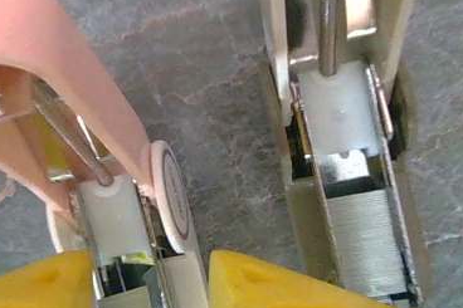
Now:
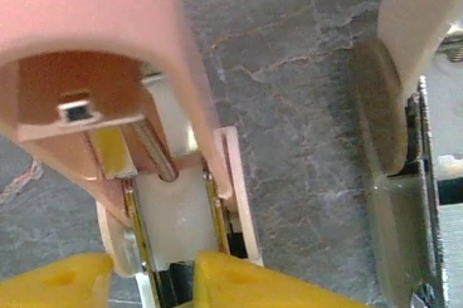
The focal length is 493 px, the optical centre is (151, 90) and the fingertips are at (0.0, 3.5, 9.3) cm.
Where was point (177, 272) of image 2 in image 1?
[121, 265]
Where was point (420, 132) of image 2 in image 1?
[304, 135]
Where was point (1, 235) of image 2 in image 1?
out of view
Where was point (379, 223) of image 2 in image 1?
[293, 221]
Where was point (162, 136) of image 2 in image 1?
[90, 144]
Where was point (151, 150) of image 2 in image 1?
[84, 156]
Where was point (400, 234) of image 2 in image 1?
[309, 229]
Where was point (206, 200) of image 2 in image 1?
[137, 201]
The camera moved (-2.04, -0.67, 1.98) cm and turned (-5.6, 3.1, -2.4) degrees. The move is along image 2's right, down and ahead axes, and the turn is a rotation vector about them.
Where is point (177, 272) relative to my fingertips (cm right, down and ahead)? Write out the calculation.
In image 1: (121, 265)
Lens distortion: small
Corrected for the turn = (121, 265) rotated by (5.6, -3.1, 2.4) degrees = (89, 211)
Shift in x = 89 - 177 = -88 px
Pixels from centre = 89 - 151 = -62 px
Depth = (focal length × move right - pixels from centre × move ahead) / shift = (493 × (-2.04) - (-62) × 1.98) / (-88) = (-1005.72 - (-122.76)) / (-88) = -882.96 / (-88) = 10.0 cm
Right of the camera = (x - centre x) × depth / focal length = (177 - 151) × 10.0 / 493 = 0.5 cm
Down from the camera = (y - centre y) × depth / focal length = (272 - 90) × 10.0 / 493 = 3.7 cm
From the fingertips = (right, down, depth) - fingertips = (0.5, 3.7, 10.0) - (0.0, 3.5, 9.3) = (0.5, 0.2, 0.7) cm
Would closing now pinch that exact spot? maybe
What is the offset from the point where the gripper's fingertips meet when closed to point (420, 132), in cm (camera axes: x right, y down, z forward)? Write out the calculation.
In image 1: (304, 135)
Lens distortion: small
Corrected for the turn = (304, 135) rotated by (5.6, -3.1, 2.4) degrees = (274, 92)
Shift in x = 274 - 420 = -146 px
Pixels from centre = 274 - 151 = 123 px
Depth = (focal length × move right - pixels from centre × move ahead) / shift = (493 × (-2.04) - 123 × 1.98) / (-146) = (-1005.72 - 243.54) / (-146) = -1249.26 / (-146) = 8.6 cm
Right of the camera = (x - centre x) × depth / focal length = (420 - 151) × 8.6 / 493 = 4.7 cm
Down from the camera = (y - centre y) × depth / focal length = (132 - 90) × 8.6 / 493 = 0.7 cm
From the fingertips = (right, down, depth) - fingertips = (4.7, 0.7, 8.6) - (0.0, 3.5, 9.3) = (4.7, -2.8, -0.7) cm
Would closing now pinch that exact spot? no
